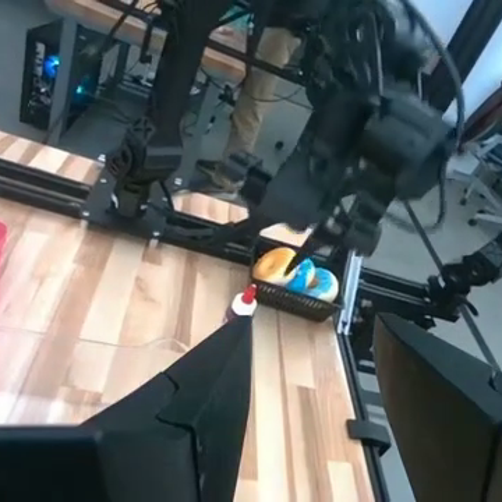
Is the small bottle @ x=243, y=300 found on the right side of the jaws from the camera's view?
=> No.
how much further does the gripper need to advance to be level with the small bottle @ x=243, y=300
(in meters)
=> About 0.399 meters.
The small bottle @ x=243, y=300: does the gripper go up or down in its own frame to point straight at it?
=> Down.
